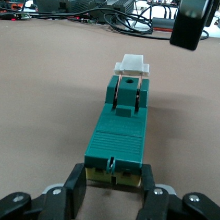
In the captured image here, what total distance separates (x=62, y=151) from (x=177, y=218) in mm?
120

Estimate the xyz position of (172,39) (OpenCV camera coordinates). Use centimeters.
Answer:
(6.1, -6.8, 19.0)

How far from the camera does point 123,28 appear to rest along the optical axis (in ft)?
1.861

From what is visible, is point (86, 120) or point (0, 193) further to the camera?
point (86, 120)

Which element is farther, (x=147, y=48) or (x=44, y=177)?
(x=147, y=48)

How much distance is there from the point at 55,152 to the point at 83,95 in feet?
0.343

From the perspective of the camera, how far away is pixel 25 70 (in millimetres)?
338

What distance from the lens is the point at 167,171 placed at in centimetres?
17.1

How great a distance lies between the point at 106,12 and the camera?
60.4cm

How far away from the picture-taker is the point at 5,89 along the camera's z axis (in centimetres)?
28.6

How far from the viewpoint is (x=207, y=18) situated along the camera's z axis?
0.546ft

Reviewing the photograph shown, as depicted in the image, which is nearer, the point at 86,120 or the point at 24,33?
the point at 86,120

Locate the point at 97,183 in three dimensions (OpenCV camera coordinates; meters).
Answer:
(-0.010, 0.058, 0.163)

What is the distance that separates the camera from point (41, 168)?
0.176m

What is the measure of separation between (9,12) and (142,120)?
645mm

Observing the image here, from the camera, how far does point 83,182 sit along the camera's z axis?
15.3 cm

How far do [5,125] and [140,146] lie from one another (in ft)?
0.494
